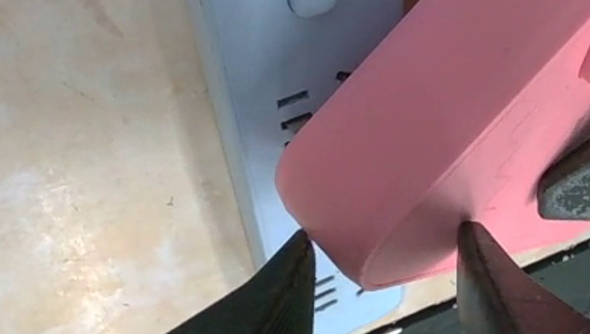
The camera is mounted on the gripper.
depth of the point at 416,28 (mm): 124
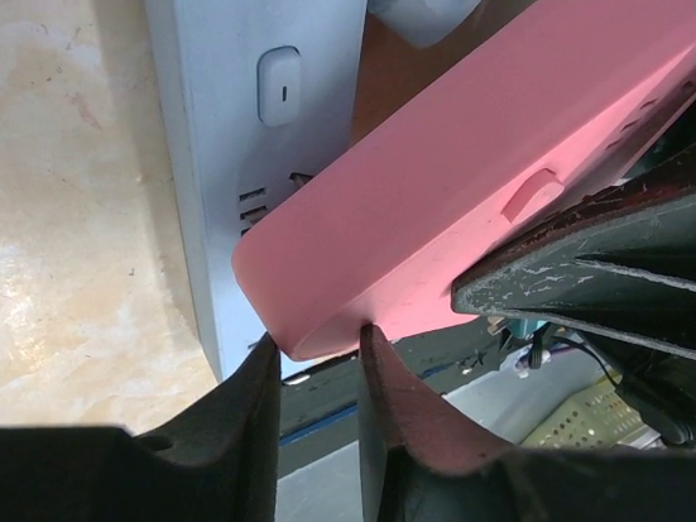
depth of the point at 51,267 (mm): 153
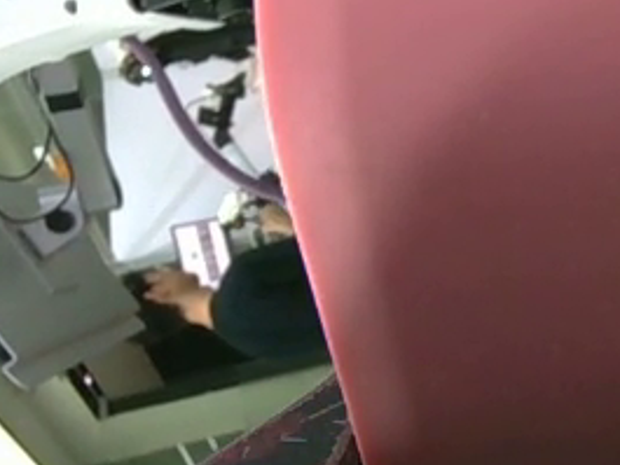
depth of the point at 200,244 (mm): 3704
